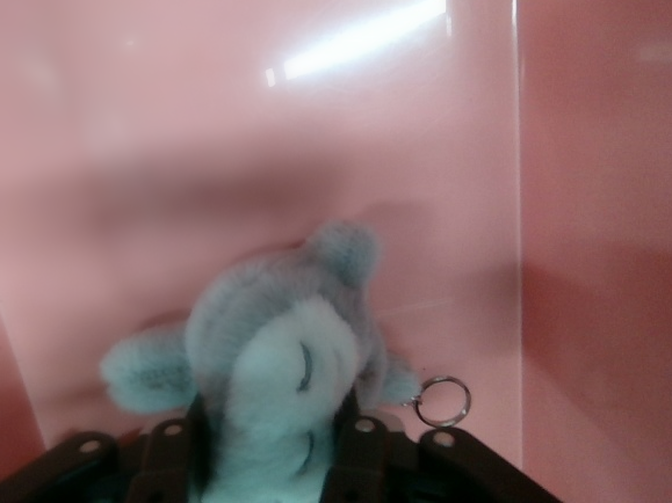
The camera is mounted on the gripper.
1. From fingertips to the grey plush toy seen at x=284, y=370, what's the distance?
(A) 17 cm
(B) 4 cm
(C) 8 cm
(B) 4 cm
